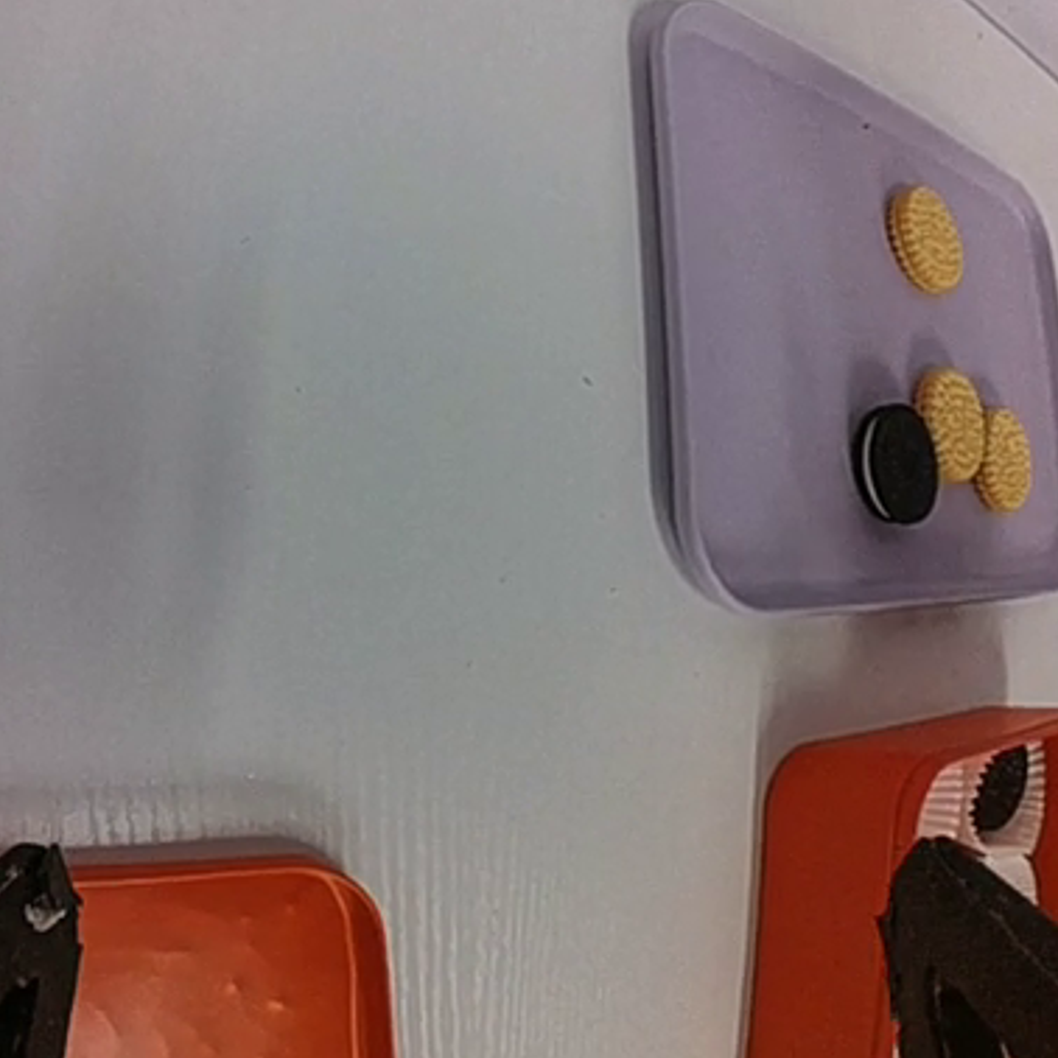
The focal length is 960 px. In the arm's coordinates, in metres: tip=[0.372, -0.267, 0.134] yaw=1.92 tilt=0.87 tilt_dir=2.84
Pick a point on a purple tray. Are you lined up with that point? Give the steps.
Purple tray: pixel (799, 328)
Spot straight below the gripper: (147, 762)
Error right in the picture ≈ 0.219 m
Error up in the picture ≈ 0.137 m
Picture right, in the arm's axes = (cos(yaw), sin(yaw)) = (cos(1.92), sin(1.92)) = (-0.342, 0.940)
Picture up, in the arm's axes = (-sin(yaw), cos(yaw)) = (-0.940, -0.342)
Move = error right × picture right + error up × picture up = 0.219 × (-0.342, 0.940) + 0.137 × (-0.940, -0.342) = (-0.204, 0.159) m
Target = tip + move = (0.372, -0.267) + (-0.204, 0.159) = (0.168, -0.108) m
Distance to move = √((-0.204)² + 0.159²) = 0.259 m
Lined up (within 0.02 m)? 0.259 ≥ 0.02, so no
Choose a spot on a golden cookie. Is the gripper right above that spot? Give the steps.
Golden cookie: pixel (947, 398)
Spot straight below the gripper: (147, 762)
Error right in the picture ≈ 0.307 m
Error up in the picture ≈ 0.121 m
Picture right, in the arm's axes = (cos(yaw), sin(yaw)) = (cos(1.92), sin(1.92)) = (-0.342, 0.940)
Picture up, in the arm's axes = (-sin(yaw), cos(yaw)) = (-0.940, -0.342)
Move = error right × picture right + error up × picture up = 0.307 × (-0.342, 0.940) + 0.121 × (-0.940, -0.342) = (-0.219, 0.247) m
Target = tip + move = (0.372, -0.267) + (-0.219, 0.247) = (0.153, -0.020) m
Distance to move = √((-0.219)² + 0.247²) = 0.330 m
Lined up (within 0.02 m)? 0.330 ≥ 0.02, so no
